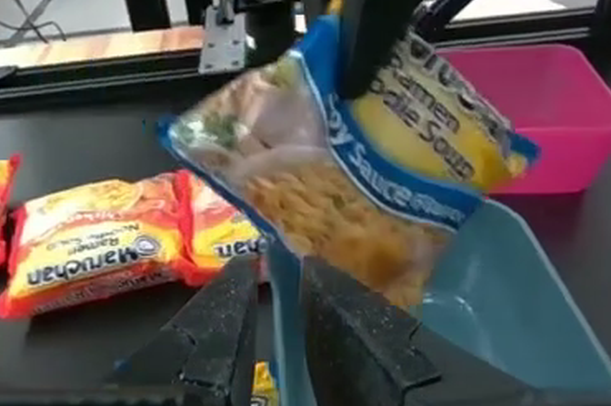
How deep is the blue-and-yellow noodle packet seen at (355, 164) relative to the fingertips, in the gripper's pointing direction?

Something like 8 cm.

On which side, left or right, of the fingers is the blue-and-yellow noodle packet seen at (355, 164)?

My answer: right.

